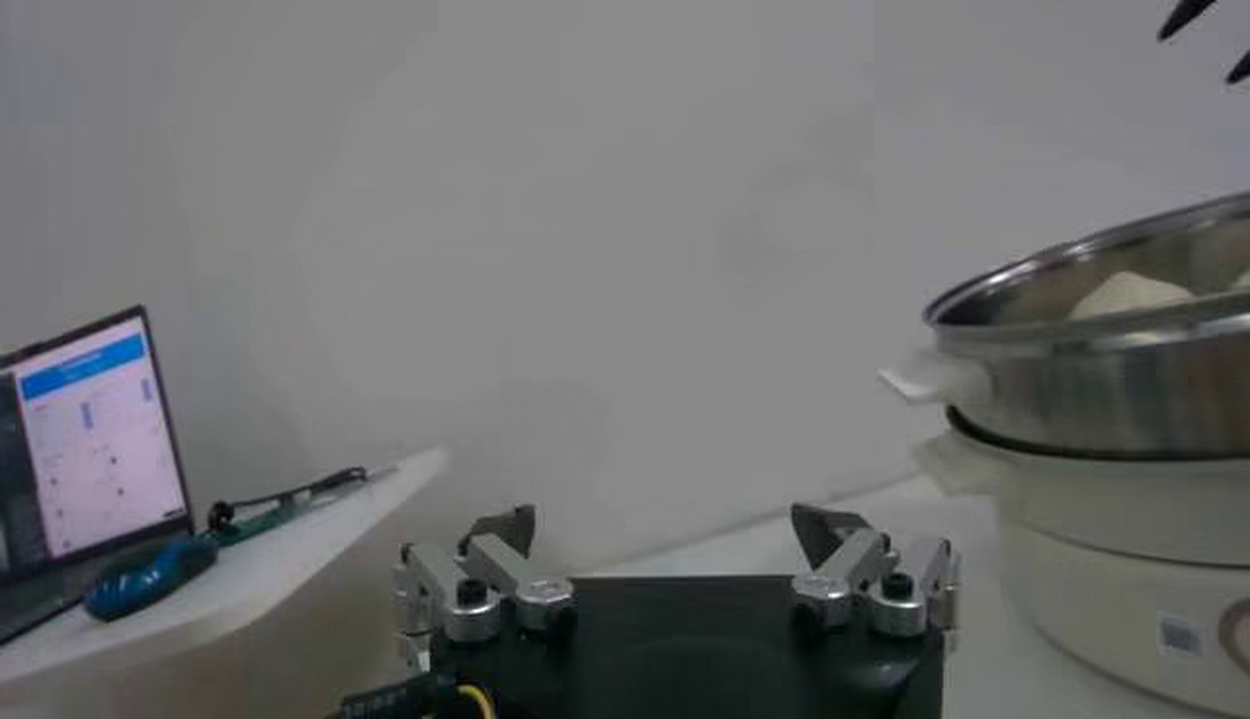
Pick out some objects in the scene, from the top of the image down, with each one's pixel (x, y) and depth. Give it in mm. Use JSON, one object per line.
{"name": "metal steamer pot", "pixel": [1008, 362], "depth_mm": 343}
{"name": "laptop", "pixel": [92, 473], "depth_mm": 689}
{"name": "white electric cooker", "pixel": [1139, 569], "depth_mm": 326}
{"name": "blue computer mouse", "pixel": [127, 587], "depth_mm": 434}

